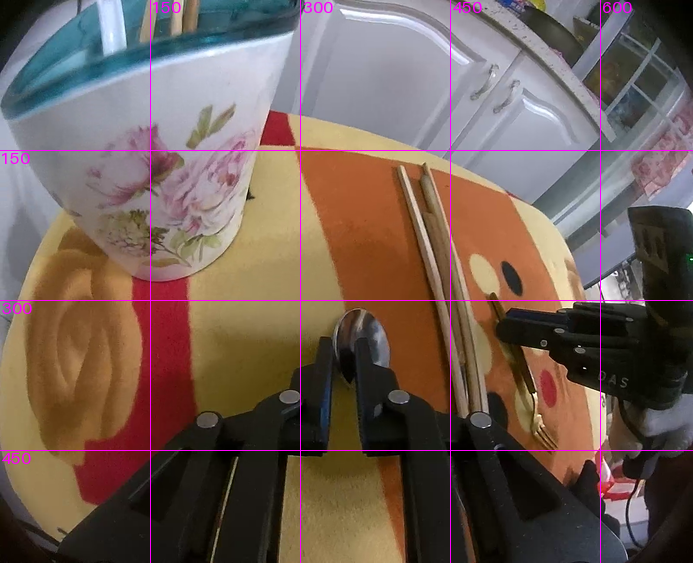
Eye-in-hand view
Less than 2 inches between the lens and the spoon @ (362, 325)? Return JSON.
{"result": false}
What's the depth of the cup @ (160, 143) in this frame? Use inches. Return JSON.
{"result_in": 2.0}
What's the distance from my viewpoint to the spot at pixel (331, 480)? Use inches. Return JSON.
{"result_in": 4.0}
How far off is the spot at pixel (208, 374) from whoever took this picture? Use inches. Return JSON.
{"result_in": 4.2}
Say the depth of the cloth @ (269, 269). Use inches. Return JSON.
{"result_in": 5.6}
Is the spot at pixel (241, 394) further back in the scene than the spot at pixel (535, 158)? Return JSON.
{"result": false}
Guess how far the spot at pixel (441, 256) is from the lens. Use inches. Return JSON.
{"result_in": 7.1}
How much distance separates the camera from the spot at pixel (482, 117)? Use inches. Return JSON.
{"result_in": 18.3}
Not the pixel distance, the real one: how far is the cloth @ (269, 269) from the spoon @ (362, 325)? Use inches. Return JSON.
{"result_in": 2.3}
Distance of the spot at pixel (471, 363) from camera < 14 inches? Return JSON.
{"result": true}
